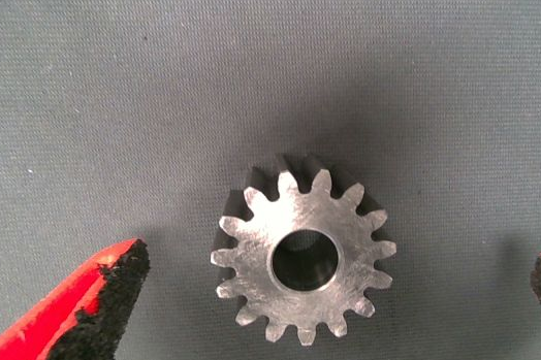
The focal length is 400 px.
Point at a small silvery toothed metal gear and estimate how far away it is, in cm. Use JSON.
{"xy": [293, 287], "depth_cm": 8.9}
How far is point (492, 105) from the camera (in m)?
0.112
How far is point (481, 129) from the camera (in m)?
0.113
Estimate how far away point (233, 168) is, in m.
0.108
